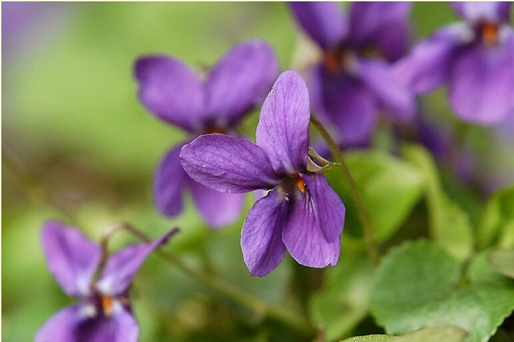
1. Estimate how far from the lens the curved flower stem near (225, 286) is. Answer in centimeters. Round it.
12 centimeters
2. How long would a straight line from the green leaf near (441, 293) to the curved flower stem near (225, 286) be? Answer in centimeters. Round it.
3 centimeters
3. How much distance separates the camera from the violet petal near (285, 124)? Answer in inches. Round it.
4 inches
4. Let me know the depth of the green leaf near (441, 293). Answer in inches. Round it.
4 inches
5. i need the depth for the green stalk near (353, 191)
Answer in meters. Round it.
0.11 meters
